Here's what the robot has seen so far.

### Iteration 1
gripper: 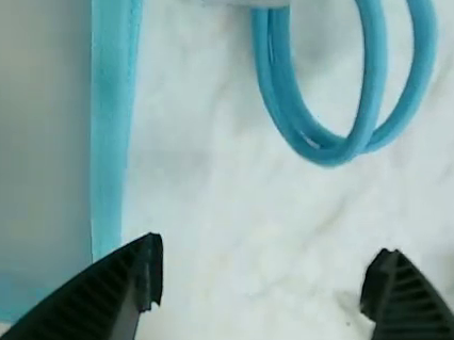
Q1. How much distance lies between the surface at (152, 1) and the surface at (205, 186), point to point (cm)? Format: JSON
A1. {"value_cm": 6.6}

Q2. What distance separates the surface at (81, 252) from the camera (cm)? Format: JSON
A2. {"value_cm": 18.7}


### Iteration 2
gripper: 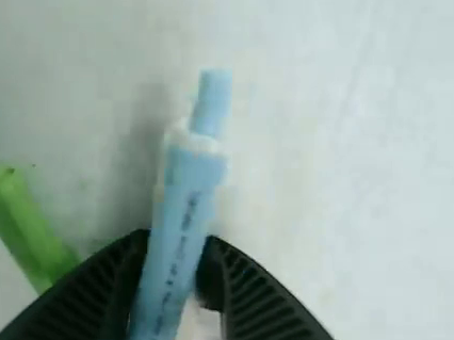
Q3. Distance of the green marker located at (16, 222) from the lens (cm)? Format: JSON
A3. {"value_cm": 11.9}

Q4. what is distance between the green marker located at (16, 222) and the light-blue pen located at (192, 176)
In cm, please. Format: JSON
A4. {"value_cm": 4.9}

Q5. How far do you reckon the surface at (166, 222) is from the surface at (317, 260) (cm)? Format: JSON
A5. {"value_cm": 5.7}

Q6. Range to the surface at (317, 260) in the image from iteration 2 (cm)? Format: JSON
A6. {"value_cm": 14.7}


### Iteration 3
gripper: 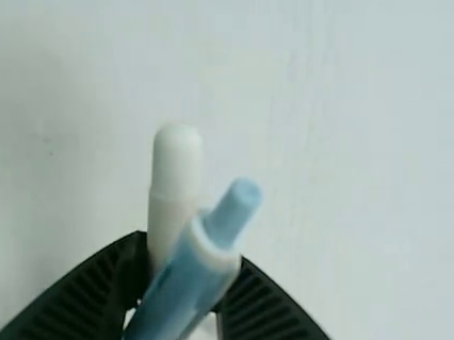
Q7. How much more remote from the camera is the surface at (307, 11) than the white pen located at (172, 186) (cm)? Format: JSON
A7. {"value_cm": 10.7}

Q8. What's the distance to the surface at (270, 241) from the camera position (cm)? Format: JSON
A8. {"value_cm": 21.3}


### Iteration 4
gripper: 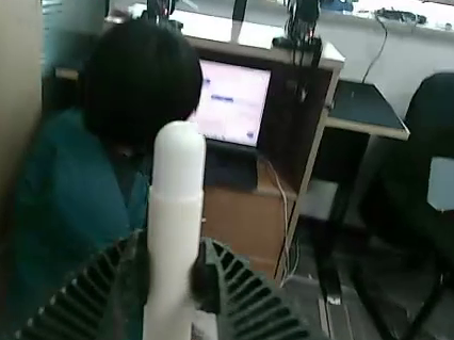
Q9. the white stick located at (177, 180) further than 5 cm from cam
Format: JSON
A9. {"value": true}


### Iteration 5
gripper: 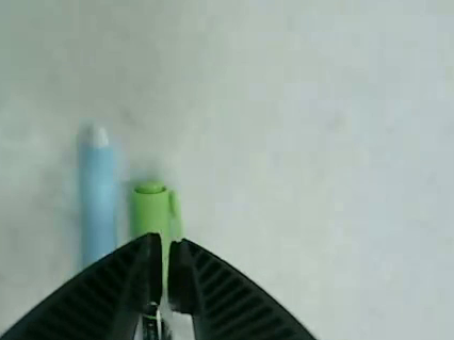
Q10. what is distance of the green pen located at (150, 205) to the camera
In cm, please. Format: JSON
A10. {"value_cm": 14.9}

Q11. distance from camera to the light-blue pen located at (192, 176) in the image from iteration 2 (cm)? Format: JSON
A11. {"value_cm": 10.7}

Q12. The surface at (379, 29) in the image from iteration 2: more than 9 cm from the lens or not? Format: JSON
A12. {"value": true}

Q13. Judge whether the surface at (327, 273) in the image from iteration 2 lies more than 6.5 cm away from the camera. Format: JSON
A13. {"value": true}

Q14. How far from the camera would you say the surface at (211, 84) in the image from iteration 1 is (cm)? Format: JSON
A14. {"value_cm": 15.5}

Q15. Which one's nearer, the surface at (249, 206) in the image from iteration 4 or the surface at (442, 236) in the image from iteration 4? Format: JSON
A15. {"value": "surface at (249, 206) in the image from iteration 4"}

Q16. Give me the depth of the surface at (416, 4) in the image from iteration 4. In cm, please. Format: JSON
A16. {"value_cm": 210.5}

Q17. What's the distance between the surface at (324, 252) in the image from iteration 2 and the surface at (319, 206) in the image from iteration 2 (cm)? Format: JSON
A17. {"value_cm": 1.7}

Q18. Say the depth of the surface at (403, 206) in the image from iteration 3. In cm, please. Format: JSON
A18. {"value_cm": 22.4}

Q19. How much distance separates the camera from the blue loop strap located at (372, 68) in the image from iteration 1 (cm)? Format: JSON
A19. {"value_cm": 14.6}

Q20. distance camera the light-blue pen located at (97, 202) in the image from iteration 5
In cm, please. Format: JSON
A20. {"value_cm": 15.1}

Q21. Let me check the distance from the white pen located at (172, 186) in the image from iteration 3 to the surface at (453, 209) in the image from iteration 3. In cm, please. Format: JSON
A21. {"value_cm": 16.3}

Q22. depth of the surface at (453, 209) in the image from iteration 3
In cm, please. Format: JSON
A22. {"value_cm": 22.8}

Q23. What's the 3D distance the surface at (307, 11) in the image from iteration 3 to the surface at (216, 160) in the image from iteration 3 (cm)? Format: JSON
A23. {"value_cm": 7.8}

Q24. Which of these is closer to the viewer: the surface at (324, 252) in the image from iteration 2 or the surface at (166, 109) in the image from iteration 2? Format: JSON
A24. {"value": "surface at (166, 109) in the image from iteration 2"}

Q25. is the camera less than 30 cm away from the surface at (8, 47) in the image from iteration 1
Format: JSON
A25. {"value": true}

